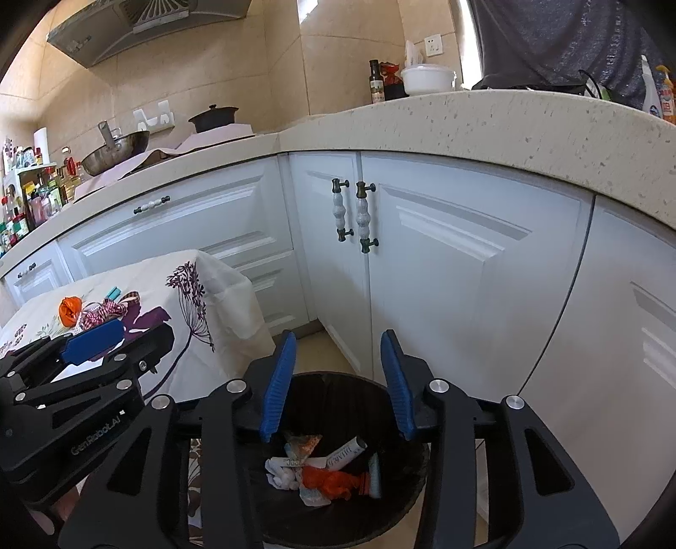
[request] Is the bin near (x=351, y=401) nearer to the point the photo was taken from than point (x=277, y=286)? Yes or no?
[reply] Yes
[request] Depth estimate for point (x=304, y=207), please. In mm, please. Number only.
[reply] 709
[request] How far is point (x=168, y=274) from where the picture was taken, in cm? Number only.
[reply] 33.1
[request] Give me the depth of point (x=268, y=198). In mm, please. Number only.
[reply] 737
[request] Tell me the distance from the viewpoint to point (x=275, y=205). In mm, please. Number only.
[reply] 755
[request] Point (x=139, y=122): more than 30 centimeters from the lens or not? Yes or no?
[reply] Yes
